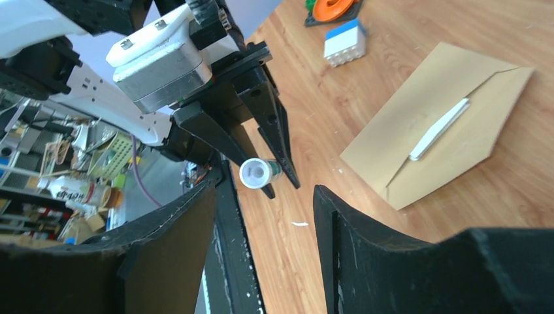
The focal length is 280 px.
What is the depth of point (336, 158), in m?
0.447
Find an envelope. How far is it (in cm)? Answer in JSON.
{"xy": [456, 74], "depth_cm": 36.7}
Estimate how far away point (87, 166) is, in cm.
100.8
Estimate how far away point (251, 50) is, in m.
0.188
